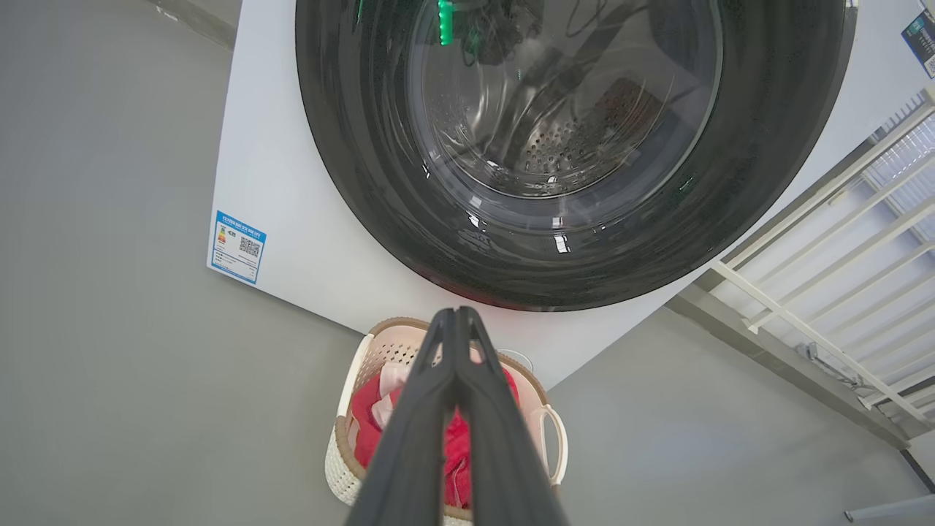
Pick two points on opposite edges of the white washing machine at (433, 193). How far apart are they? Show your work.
Actual size ~ 66.9 cm
Edges: (214, 193), (800, 193)
Size in the image = 800 - 214 = 586 px
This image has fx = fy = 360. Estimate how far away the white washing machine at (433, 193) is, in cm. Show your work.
Distance from the camera = focal length * actual size / size in the image = 360 * 66.9 / 586 = 41.1 cm
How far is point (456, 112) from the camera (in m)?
0.375
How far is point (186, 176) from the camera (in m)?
0.624
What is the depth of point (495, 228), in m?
0.424
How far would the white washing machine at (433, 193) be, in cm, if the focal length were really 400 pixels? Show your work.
Distance from the camera = focal length * actual size / size in the image = 400 * 66.9 / 586 = 45.7 cm
